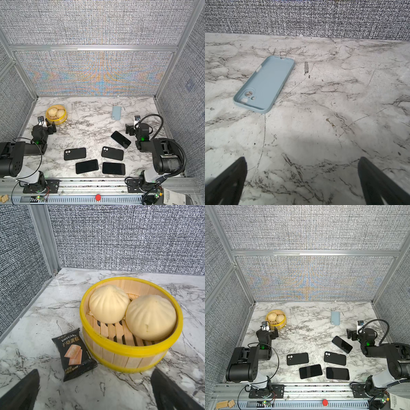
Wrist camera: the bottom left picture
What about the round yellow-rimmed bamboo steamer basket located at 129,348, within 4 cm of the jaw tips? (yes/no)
No.
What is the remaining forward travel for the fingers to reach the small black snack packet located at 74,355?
71 mm.
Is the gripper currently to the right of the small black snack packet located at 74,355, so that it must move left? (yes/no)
Yes.
